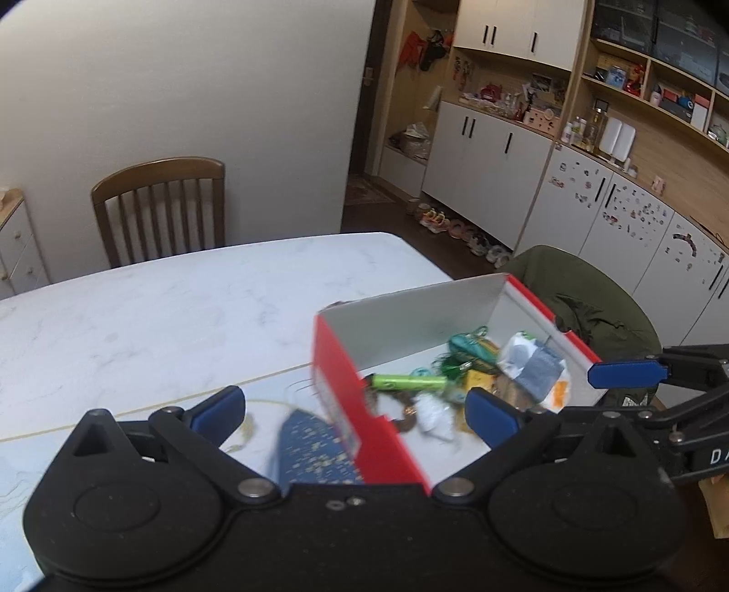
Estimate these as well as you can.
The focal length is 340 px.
Does the spot at pixel (402, 102) lie farther from the camera than the spot at pixel (174, 181)? True or false?
True.
Quick one: depth of the spot at pixel (274, 337)? No need to be exact. Spell it out.
Four hundred twenty-nine millimetres.
What is the depth value of the spot at pixel (415, 76)? No need to be exact. Spell it out.
Two thousand five hundred two millimetres.
From where this photo was taken, how far away is the spot at pixel (109, 156)? No need to be exact. Spell it out.
Seven hundred ninety-nine millimetres.
Camera distance of the spot at pixel (543, 138)? No need to be exact. Spell it out.
One thousand six hundred millimetres.
Report the point-to-point distance between the spot at pixel (415, 76) and the spot at pixel (274, 337). No need to be exact. Spell it out.
Three thousand forty-four millimetres.
Tell me the distance from the viewpoint to the spot at pixel (76, 248). No need to be exact. Spell it out.
Eight hundred ninety-six millimetres.
If you stretched a string from the spot at pixel (543, 138) straight to the spot at pixel (402, 102), how long would it be? No need to be exact. Spell it out.
One thousand five hundred six millimetres.
